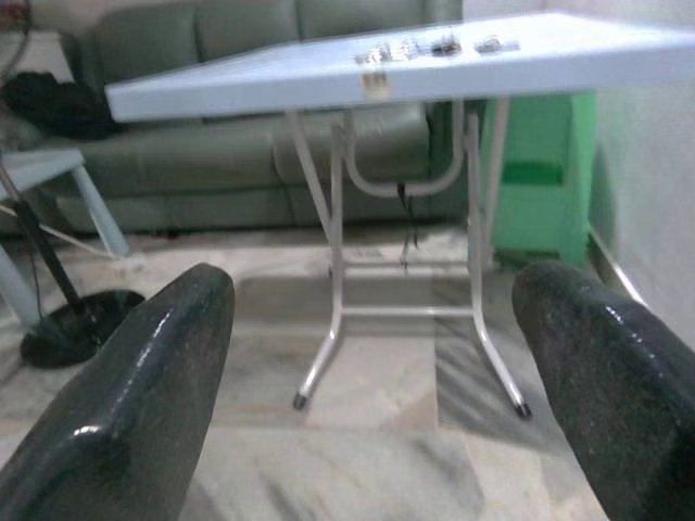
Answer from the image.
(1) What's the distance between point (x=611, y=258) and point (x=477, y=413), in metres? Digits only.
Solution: 0.624
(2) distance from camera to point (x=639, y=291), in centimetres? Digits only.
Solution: 109.3
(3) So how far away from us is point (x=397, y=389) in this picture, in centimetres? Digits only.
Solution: 103.7
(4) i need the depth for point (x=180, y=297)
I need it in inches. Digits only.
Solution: 3.1
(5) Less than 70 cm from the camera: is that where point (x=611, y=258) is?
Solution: No.
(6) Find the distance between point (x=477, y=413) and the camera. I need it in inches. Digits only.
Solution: 37.7
